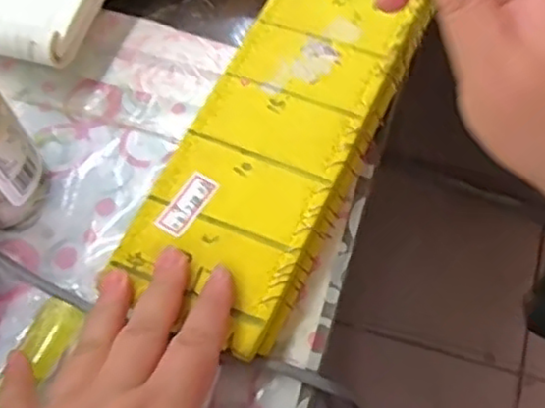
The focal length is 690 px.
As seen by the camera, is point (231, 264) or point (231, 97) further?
point (231, 97)

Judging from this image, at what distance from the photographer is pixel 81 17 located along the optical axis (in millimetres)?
378

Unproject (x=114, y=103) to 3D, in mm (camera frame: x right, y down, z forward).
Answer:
(-90, -57, 392)

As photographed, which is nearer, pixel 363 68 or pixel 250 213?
pixel 250 213

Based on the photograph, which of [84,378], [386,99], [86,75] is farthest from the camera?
[86,75]

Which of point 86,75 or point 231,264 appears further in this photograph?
point 86,75

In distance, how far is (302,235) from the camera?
323 millimetres

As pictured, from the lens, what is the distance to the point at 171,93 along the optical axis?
0.395 m

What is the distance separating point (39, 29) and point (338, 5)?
0.536 feet

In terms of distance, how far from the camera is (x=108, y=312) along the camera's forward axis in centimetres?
30.0

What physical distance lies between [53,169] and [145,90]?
2.71 inches

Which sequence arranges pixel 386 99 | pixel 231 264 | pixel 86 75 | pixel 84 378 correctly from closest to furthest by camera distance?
pixel 84 378 → pixel 231 264 → pixel 386 99 → pixel 86 75

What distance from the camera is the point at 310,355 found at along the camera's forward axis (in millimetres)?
322

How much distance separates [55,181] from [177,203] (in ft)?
0.263

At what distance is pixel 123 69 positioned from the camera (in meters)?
0.404

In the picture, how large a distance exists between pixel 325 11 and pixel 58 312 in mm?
216

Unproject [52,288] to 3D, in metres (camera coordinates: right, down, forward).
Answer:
(-0.107, 0.041, 0.337)

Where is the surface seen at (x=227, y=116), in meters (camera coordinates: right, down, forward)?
(-0.023, -0.046, 0.356)

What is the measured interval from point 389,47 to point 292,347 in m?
0.167

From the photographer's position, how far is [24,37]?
36.5 centimetres

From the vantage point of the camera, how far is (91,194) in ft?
1.203

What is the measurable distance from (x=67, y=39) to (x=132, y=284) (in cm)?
14.4

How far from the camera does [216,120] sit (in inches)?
14.00
